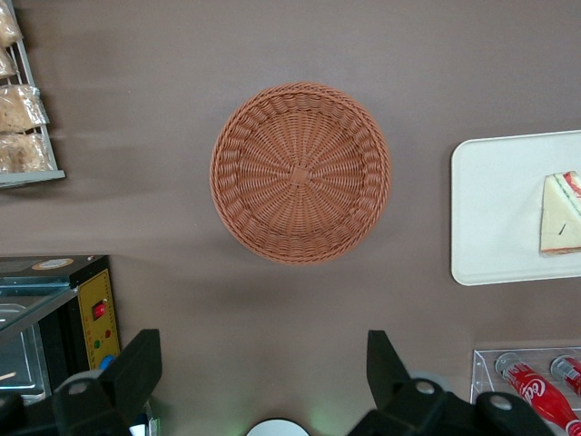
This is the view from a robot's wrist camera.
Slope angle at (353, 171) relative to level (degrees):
12 degrees
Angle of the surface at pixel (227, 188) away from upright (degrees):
37 degrees
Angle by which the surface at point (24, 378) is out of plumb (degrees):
89 degrees
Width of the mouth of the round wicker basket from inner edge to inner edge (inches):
10.9 inches
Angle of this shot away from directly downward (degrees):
11 degrees
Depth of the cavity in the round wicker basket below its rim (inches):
1.9 inches
